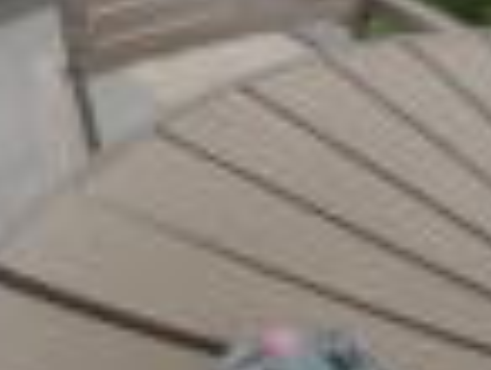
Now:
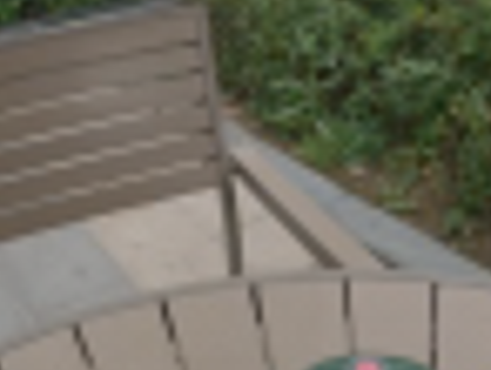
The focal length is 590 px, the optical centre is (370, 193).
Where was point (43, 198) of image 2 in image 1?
[178, 20]
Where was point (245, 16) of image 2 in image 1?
out of view
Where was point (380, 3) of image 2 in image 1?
out of view
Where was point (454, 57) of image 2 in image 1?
out of view
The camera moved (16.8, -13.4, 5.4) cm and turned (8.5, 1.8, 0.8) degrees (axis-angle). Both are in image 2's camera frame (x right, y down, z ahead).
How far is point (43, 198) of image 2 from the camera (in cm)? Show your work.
Same point in image 1: (178, 20)
Lens distortion: too large to triangulate
Depth by eye ≈ 76.0 cm
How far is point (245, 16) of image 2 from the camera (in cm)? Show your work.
Same point in image 1: out of view, so can't triangulate
Depth by eye ≈ 234.0 cm
